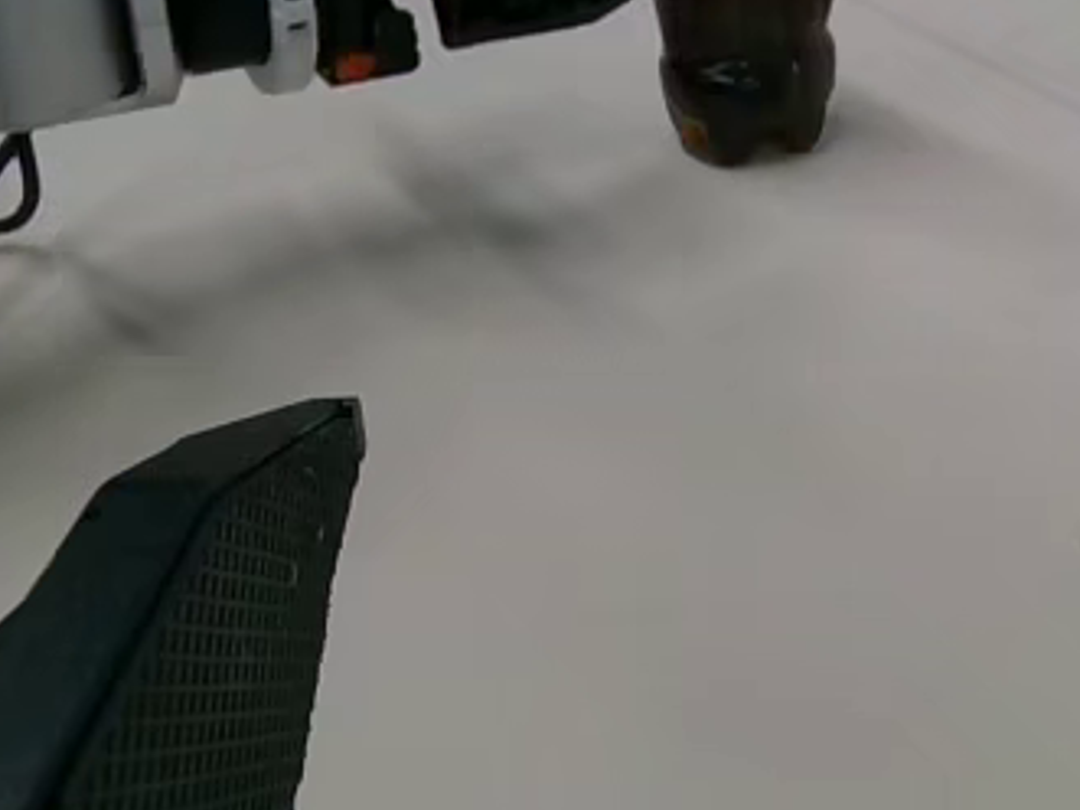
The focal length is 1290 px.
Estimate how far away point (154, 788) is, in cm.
6.4
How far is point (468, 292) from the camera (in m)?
0.392
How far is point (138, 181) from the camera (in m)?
0.467
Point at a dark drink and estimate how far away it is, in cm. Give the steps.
Position in the image: (742, 1)
Opposite edges: (663, 42), (830, 42)
Apparent size = 830 − 663 = 167 px
Actual size ≈ 5.8 cm
Distance from the camera = focal length × actual size ÷ apparent size = 1290 × 5.8 ÷ 167 = 44.8 cm
